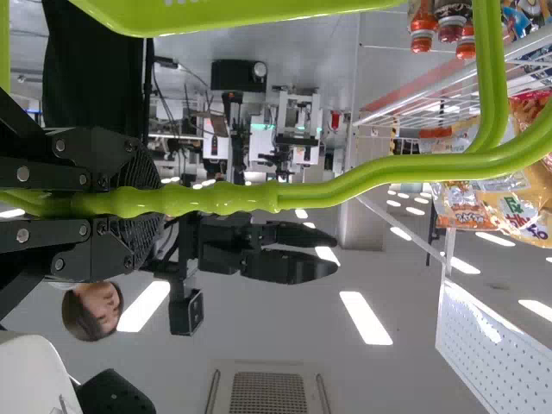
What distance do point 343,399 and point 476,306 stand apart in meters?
1.858

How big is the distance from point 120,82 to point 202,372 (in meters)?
1.980

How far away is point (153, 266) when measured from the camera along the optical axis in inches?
16.18

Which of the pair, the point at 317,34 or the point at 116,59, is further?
the point at 317,34

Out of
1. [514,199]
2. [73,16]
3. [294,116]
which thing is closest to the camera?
[514,199]

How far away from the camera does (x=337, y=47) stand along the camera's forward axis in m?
2.643

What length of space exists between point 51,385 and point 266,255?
21.2cm

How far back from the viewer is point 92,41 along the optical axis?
1227 mm

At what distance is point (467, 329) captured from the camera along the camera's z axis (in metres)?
0.694

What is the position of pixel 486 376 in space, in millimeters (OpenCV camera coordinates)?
(395, 325, 629)

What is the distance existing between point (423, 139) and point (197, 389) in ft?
7.154

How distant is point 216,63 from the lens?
3069mm

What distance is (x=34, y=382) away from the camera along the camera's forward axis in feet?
0.843

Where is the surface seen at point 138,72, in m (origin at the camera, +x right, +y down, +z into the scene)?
(-0.522, -0.502, 1.282)

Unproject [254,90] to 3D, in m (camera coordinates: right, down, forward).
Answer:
(-0.194, -1.033, 3.077)

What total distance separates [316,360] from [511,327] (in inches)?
86.03

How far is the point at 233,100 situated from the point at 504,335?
298.7cm

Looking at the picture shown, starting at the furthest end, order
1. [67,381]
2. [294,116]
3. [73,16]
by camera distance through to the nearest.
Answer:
[294,116] → [73,16] → [67,381]

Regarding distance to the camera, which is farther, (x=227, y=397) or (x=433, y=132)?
(x=227, y=397)

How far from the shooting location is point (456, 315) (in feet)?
2.416

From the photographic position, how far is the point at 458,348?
2.372ft

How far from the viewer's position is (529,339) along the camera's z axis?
1.741ft
